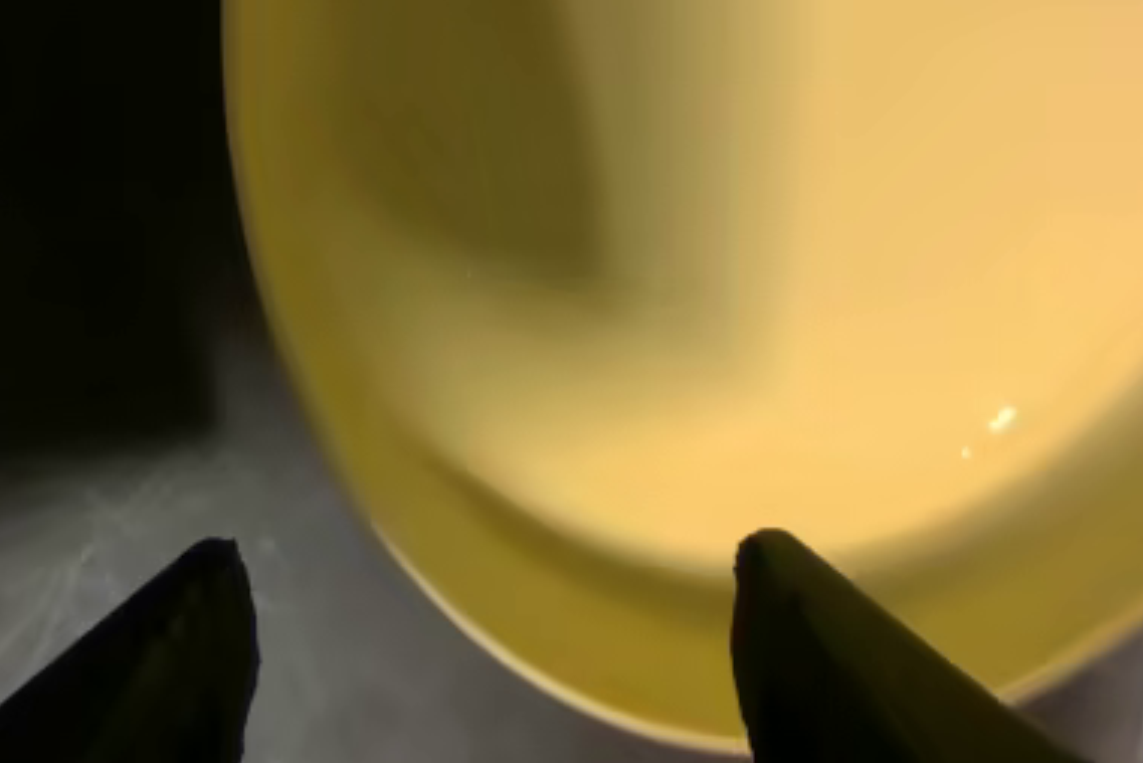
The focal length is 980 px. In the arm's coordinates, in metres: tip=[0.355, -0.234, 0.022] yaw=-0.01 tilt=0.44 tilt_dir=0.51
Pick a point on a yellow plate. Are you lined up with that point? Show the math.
Yellow plate: pixel (833, 40)
Spot straight below the gripper: (441, 558)
Error right in the picture ~ 0.057 m
Error up in the picture ~ 0.052 m
Picture right, in the arm's axes = (cos(yaw), sin(yaw)) = (cos(-0.01), sin(-0.01)) = (1.000, -0.010)
Picture up, in the arm's axes = (-sin(yaw), cos(yaw)) = (0.010, 1.000)
Move = error right * picture right + error up * picture up = 0.057 * (1.000, -0.010) + 0.052 * (0.010, 1.000) = (0.058, 0.051) m
Target = tip + move = (0.355, -0.234) + (0.058, 0.051) = (0.413, -0.183) m
Length of the move = sqrt(0.058**2 + 0.051**2) = 0.077 m
Lined up (within 0.02 m)? 0.077 >= 0.02, so no
